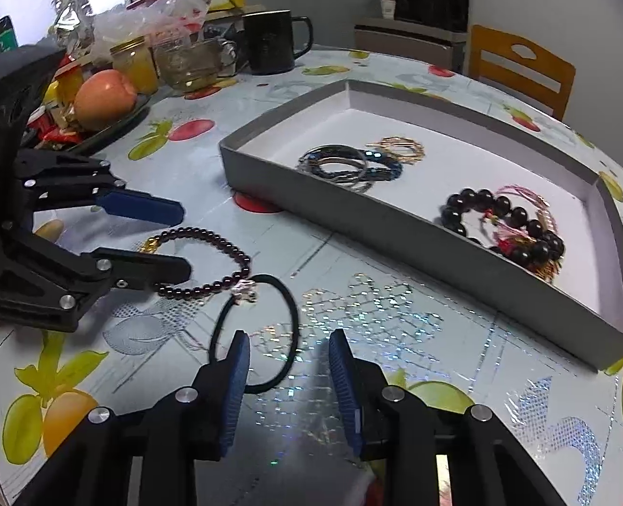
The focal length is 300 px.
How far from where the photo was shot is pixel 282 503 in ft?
0.268

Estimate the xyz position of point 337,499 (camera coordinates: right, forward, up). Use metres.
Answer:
(0.012, 0.083, -0.092)

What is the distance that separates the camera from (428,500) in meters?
0.041

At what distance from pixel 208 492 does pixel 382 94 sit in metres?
0.343

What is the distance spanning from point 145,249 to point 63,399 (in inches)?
4.16

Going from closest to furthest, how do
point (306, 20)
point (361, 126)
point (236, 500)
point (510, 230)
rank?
point (236, 500)
point (510, 230)
point (361, 126)
point (306, 20)

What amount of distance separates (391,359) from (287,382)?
0.155 ft

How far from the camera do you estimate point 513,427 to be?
9.4cm

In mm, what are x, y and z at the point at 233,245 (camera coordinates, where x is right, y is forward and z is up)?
(-46, 168, 4)

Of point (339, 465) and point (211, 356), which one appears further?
point (211, 356)

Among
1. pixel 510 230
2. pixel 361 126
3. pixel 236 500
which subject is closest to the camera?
pixel 236 500

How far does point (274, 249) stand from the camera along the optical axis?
0.168 m

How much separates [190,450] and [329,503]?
64mm

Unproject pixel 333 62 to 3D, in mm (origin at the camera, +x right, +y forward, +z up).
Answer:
(50, 480, 364)

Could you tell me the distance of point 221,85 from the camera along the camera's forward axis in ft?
1.363

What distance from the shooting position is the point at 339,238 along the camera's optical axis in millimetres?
172

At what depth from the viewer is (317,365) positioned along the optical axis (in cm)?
12.2

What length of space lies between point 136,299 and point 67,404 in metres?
0.076

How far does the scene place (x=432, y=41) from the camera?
0.788 metres

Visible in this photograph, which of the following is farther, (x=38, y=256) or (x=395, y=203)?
(x=395, y=203)

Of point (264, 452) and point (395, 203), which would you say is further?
point (395, 203)

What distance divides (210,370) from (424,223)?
107 millimetres

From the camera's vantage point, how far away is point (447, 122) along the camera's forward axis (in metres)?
0.252
